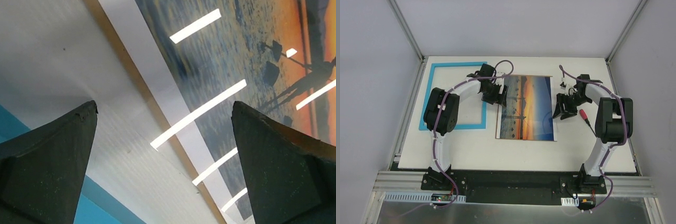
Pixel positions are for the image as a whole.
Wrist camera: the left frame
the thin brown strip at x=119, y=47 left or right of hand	left
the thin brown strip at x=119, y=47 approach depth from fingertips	18 mm
